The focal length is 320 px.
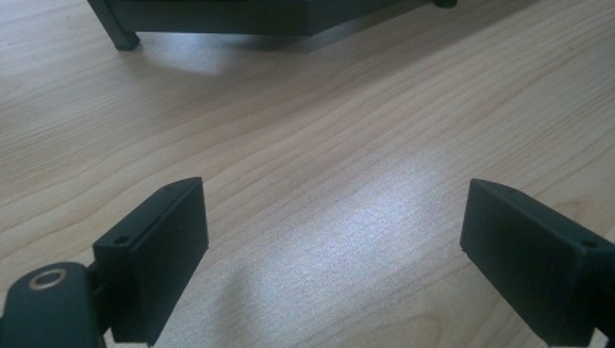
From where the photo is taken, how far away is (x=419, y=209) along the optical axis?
0.12 meters

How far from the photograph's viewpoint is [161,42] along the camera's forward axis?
202 millimetres

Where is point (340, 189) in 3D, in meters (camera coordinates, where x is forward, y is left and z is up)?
(0.130, -0.013, -0.006)

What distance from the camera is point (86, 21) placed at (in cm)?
22.3

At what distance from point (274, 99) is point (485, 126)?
0.338 feet

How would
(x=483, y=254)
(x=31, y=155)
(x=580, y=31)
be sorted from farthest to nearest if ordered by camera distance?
(x=580, y=31) > (x=31, y=155) > (x=483, y=254)

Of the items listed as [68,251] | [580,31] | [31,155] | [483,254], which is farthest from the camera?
[580,31]

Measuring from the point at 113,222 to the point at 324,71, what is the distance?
4.98 inches

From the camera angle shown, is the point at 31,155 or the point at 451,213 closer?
the point at 451,213

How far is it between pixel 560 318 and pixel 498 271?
1.8cm

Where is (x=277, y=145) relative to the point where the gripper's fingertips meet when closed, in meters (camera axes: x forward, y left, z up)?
(0.032, 0.023, 0.021)

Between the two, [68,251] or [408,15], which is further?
[408,15]

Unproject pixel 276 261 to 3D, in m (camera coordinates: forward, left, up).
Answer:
(0.113, 0.011, -0.031)

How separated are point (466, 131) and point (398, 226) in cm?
6.2

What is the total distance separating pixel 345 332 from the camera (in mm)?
98

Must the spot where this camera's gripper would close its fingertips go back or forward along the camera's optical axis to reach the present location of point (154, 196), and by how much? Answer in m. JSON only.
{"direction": "back", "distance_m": 0.033}

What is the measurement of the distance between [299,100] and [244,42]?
0.07m

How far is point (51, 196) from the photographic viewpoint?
0.441 feet

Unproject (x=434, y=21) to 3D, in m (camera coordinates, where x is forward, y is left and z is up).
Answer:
(0.201, -0.081, 0.099)

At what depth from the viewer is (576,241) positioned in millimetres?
62

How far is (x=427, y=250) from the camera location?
0.371 ft

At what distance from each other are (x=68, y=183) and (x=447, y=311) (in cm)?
16.0

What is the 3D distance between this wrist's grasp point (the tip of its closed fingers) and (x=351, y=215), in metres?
0.01

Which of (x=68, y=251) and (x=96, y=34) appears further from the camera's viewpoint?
(x=96, y=34)

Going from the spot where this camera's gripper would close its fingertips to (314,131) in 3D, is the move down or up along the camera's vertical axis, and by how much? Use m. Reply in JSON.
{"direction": "up", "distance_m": 0.028}

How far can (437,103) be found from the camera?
0.514 ft

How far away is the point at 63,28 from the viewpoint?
219 mm
